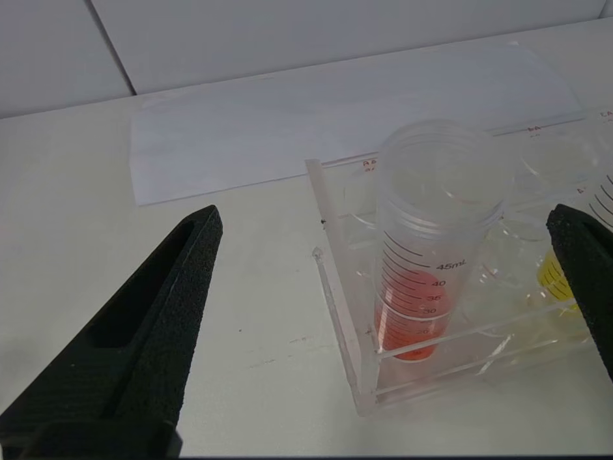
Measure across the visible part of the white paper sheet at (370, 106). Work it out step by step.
Actual span ≈ 31.0 cm
Edge pixels: (130, 153), (551, 71)
Apparent span = √((551 - 130)² + (153 - 71)²) = 429 px
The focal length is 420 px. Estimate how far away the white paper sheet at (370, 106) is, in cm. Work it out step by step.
Distance from the camera = focal length · actual span / apparent span = 420 · 31.0 / 429 = 30.3 cm
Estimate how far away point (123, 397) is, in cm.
6.7
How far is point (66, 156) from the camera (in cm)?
27.4
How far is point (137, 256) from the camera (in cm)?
23.0
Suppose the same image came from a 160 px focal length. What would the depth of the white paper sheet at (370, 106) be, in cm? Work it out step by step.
Distance from the camera = focal length · actual span / apparent span = 160 · 31.0 / 429 = 11.6 cm
